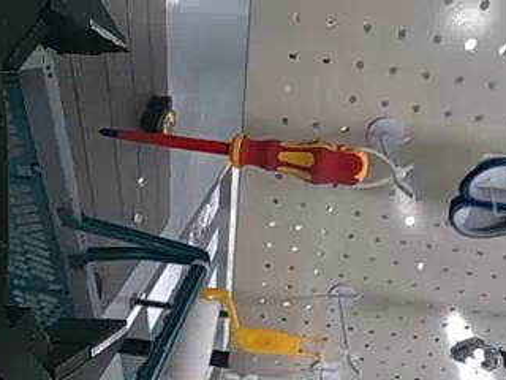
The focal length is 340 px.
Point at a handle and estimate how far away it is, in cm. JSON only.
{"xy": [320, 162], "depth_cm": 24.6}
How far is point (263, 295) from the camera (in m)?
0.426
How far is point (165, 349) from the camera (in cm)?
20.4
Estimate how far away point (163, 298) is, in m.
2.794
